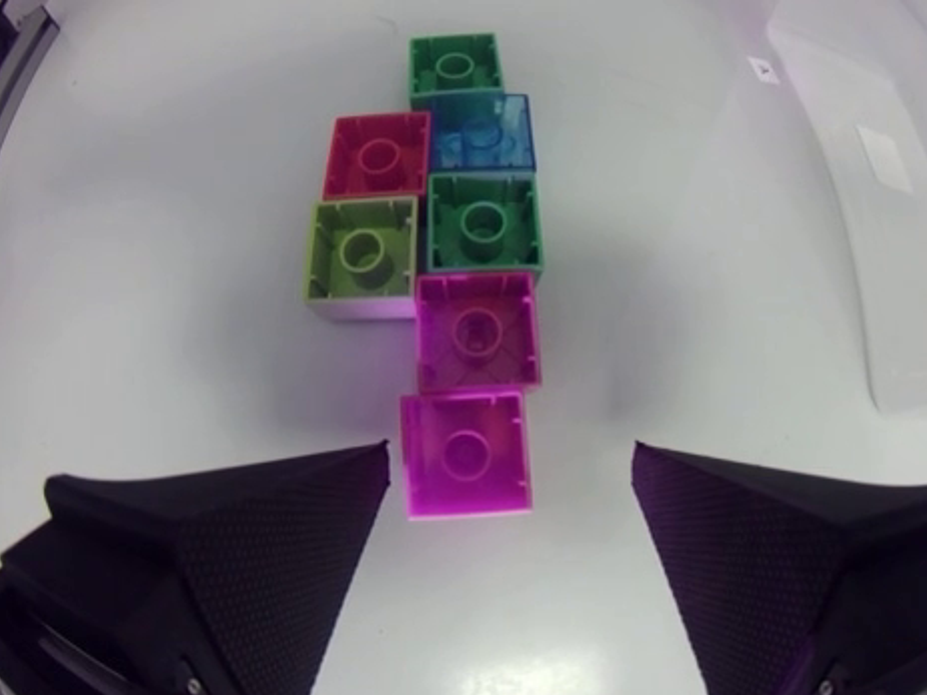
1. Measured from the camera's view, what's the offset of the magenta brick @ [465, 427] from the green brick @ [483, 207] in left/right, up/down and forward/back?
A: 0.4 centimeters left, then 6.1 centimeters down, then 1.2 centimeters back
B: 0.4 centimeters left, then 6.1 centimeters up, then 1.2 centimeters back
A: 0.4 centimeters left, then 6.1 centimeters down, then 1.2 centimeters back
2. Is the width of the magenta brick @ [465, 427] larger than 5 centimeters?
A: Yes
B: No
B: No
